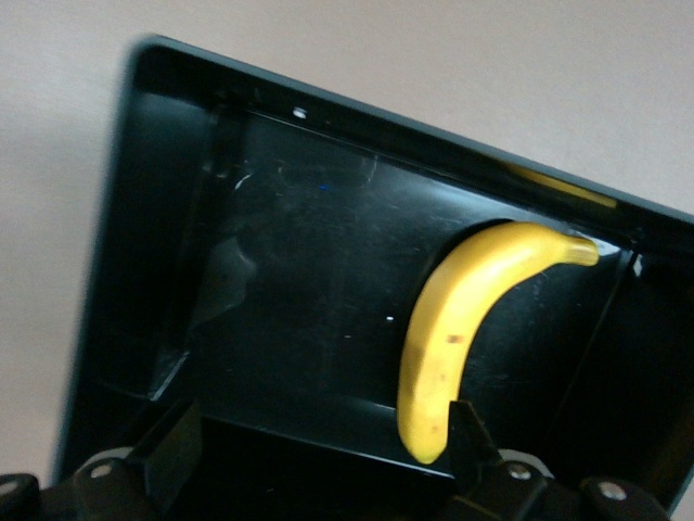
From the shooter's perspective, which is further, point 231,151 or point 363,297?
point 363,297

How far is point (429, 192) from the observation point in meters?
0.281

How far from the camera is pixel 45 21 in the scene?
0.831 feet

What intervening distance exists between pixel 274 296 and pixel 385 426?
0.130 metres

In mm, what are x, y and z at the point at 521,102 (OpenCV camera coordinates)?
(111, -105, 271)

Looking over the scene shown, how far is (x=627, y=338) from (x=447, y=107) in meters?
0.196

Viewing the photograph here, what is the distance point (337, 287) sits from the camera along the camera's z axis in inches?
11.56

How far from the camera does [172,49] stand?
169mm

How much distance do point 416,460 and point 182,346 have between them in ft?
0.646

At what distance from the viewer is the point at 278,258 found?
288 mm

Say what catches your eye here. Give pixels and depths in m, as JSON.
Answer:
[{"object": "bin wall", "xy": [119, 271], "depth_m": 0.208}, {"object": "banana", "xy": [461, 315], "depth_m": 0.260}]

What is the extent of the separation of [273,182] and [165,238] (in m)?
0.076

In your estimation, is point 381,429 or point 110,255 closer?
point 110,255

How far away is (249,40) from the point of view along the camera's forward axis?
0.849 ft

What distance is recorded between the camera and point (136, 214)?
0.208m

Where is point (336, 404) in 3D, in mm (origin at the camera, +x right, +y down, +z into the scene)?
(-10, 104, 314)

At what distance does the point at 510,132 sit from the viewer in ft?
0.901

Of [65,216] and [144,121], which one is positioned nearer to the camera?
[144,121]
